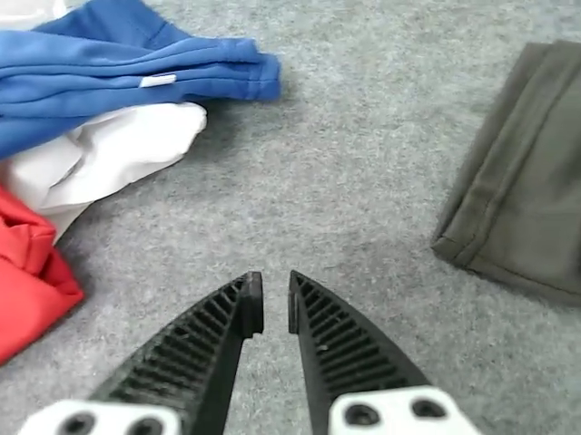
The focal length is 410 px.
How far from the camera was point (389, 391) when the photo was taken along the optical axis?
0.078 metres

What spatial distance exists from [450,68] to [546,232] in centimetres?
10.9

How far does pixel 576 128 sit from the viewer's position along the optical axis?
8.67 inches

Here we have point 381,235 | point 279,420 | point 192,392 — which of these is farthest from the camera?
point 381,235

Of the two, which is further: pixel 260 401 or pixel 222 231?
pixel 222 231

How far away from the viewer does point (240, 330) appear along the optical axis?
0.117 m

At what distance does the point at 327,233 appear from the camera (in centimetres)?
21.5

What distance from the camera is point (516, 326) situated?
193 mm

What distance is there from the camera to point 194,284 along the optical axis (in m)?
0.210

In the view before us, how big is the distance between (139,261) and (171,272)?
18 millimetres

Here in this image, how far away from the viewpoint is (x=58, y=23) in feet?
0.762

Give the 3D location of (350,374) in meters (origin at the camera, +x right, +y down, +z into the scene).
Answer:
(0.015, 0.034, 0.087)

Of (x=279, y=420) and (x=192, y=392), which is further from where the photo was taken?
(x=279, y=420)

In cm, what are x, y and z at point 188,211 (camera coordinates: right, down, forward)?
(-5.0, -0.1, 22.4)

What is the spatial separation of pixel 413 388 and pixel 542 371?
5.65 inches

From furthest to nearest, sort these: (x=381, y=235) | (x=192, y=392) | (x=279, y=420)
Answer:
(x=381, y=235), (x=279, y=420), (x=192, y=392)

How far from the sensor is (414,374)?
3.39 inches

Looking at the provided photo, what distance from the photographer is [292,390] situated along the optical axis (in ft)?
0.622

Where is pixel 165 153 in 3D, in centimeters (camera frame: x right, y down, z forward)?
(-5.7, -3.0, 20.3)

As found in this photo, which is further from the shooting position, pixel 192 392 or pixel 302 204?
pixel 302 204

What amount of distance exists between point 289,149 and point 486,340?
13.8 centimetres

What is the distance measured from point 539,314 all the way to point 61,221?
0.245 meters

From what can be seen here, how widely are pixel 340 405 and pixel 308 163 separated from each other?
16.8 centimetres
